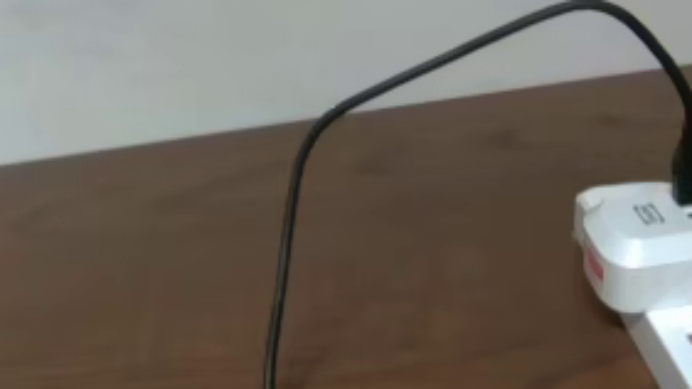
The surface at (x=299, y=124) closer than the surface at (x=673, y=195)? Write 1 for yes and 0 for no.

0

checking depth order, the surface at (x=205, y=18) or the surface at (x=444, y=345) nearer the camera?

the surface at (x=444, y=345)

Could you estimate how far the surface at (x=493, y=97) is from the camera, in inches?

24 in

I'm wondering how far the surface at (x=673, y=195) is from the surface at (x=444, y=345). Use inches.

5 in

Between the surface at (x=299, y=124) and the surface at (x=493, y=97), how far is it, in inches?

6 in

